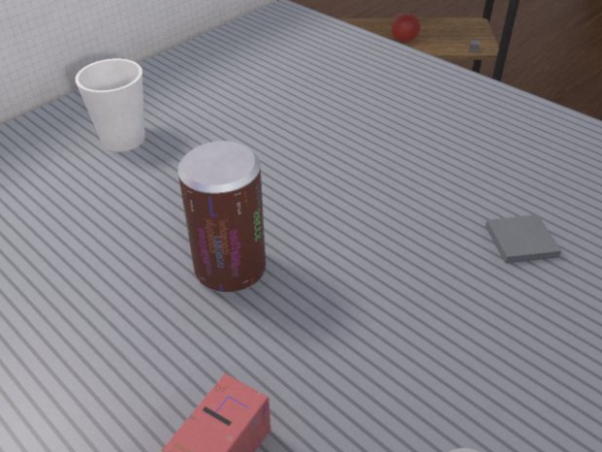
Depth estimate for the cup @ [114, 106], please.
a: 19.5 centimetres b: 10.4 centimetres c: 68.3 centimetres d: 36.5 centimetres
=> c: 68.3 centimetres
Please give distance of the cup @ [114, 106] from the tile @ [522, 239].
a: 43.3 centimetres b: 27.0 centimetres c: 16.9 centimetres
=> a: 43.3 centimetres
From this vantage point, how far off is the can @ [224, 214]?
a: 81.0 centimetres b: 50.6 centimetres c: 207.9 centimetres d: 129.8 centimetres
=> b: 50.6 centimetres
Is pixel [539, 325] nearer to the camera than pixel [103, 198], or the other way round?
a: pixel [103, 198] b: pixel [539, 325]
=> b: pixel [539, 325]
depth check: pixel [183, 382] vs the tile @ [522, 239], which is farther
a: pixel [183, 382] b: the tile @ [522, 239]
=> b: the tile @ [522, 239]
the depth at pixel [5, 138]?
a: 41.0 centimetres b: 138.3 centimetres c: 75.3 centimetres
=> c: 75.3 centimetres
